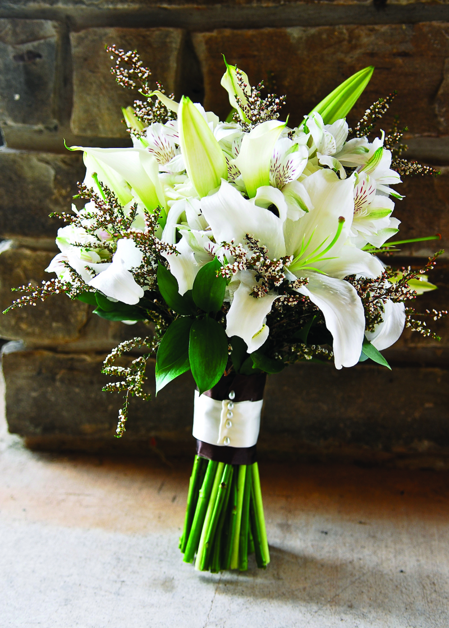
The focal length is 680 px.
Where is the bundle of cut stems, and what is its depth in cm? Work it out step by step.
Pixel: (224, 517)
Endpoints: (222, 463), (225, 568)
Apparent span = √((225 − 222)² + (568 − 463)²) = 105 px
True span ≈ 9.5 cm
Depth = focal length × true span / apparent span = 680 × 9.5 / 105 = 61.5 cm
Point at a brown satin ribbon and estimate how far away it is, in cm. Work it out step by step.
Pixel: (241, 394)
Endpoints: (224, 461), (243, 375)
Apparent span = √((243 − 224)² + (461 − 375)²) = 88 px
True span ≈ 7.8 cm
Depth = focal length × true span / apparent span = 680 × 7.8 / 88 = 60.3 cm
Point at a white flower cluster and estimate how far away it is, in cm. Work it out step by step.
Pixel: (256, 202)
Endpoints: (85, 184), (395, 232)
Apparent span = √((395 − 85)² + (232 − 184)²) = 314 px
True span ≈ 23.7 cm
Depth = focal length × true span / apparent span = 680 × 23.7 / 314 = 51.3 cm
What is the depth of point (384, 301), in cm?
53.4
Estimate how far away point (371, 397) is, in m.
0.769
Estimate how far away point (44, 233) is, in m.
0.746
